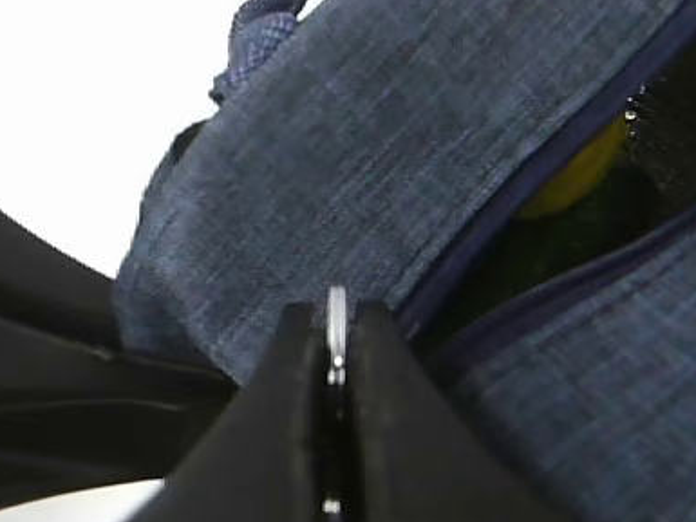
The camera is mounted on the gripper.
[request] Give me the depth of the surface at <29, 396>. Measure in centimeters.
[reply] Measured from the camera, the surface at <29, 396> is 16 centimeters away.
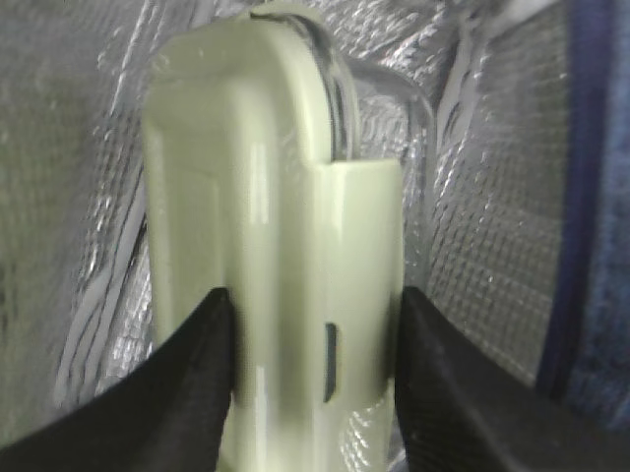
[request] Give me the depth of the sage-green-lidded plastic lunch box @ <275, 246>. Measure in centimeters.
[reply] Measured from the camera, the sage-green-lidded plastic lunch box @ <275, 246> is 9 centimeters away.
